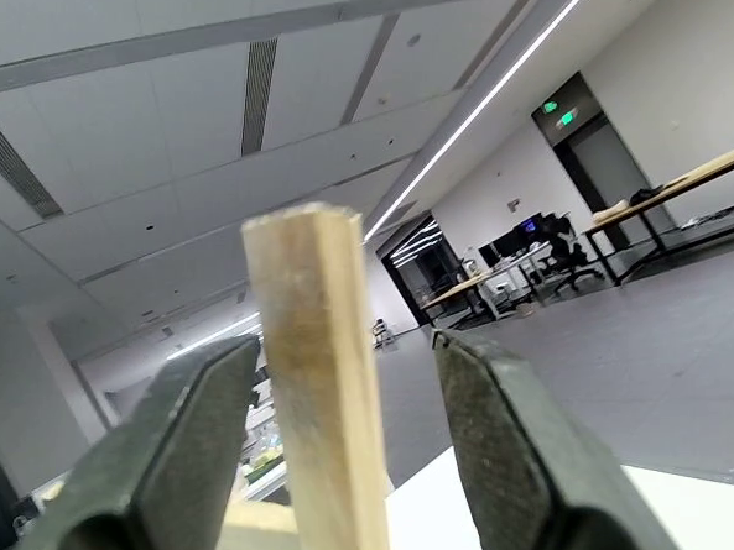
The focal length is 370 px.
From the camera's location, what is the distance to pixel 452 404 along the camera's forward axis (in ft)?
0.29

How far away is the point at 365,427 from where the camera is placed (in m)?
0.10

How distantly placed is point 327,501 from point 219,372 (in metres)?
0.05

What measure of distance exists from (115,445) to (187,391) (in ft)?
0.04

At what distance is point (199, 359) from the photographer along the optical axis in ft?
0.25

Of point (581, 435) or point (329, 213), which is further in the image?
point (329, 213)

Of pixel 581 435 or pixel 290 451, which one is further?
pixel 290 451

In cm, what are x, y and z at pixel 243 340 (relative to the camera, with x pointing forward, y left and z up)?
(9.5, 3.2, -1.7)

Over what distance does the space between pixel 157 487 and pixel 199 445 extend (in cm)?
1.2

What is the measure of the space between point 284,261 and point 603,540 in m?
0.08

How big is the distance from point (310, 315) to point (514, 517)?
0.194 feet

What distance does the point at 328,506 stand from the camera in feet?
0.31

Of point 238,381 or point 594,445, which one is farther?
point 238,381

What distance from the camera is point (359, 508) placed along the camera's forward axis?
92mm

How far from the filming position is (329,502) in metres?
0.09

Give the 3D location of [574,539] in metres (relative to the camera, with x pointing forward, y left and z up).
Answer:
(0.050, -0.029, -0.037)

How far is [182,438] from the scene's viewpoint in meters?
0.06

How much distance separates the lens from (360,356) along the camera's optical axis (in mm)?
96

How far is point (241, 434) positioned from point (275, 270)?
42 millimetres

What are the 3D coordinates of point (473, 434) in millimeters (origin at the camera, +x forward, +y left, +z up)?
(74, -21, -32)

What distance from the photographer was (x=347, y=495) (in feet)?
0.30
